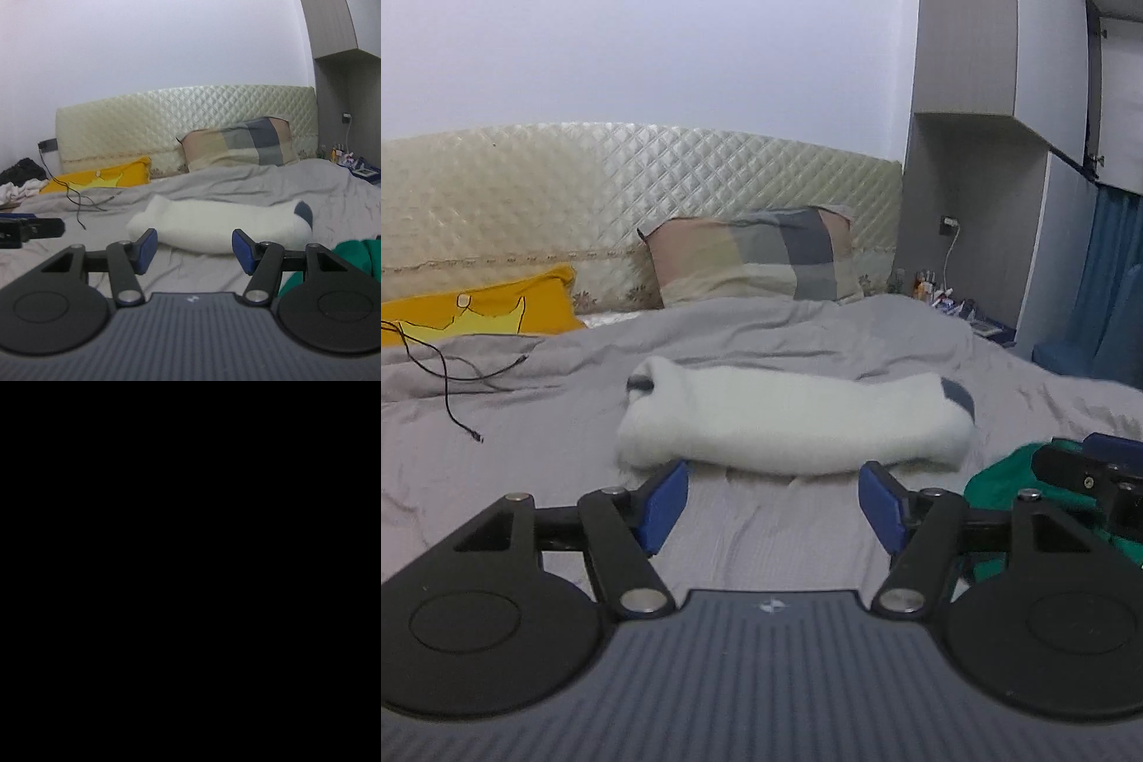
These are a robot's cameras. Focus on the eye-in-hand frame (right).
From the viewpoint, pixel (884, 64) is farther than the wrinkled grey bedsheet @ (453, 470) by approximately 937mm.
From the viewpoint, pixel (779, 121) is farther than pixel (561, 426) by approximately 701mm.
From the viewpoint, the quilted cream headboard @ (599, 176) is farther than the yellow cushion @ (482, 317) by approximately 243mm.
